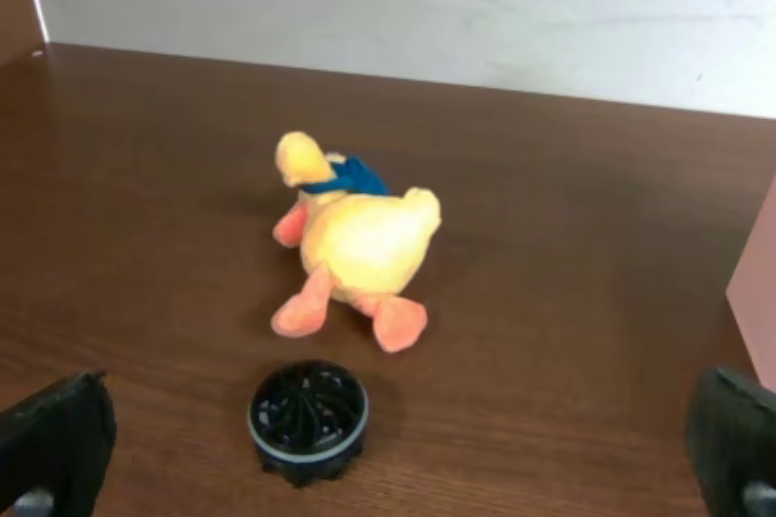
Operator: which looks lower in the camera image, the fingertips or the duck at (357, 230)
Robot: the fingertips
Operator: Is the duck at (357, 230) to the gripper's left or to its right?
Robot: left
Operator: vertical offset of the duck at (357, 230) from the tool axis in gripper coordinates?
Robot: down 9.0 centimeters
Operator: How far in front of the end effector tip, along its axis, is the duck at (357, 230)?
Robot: about 20.9 centimeters
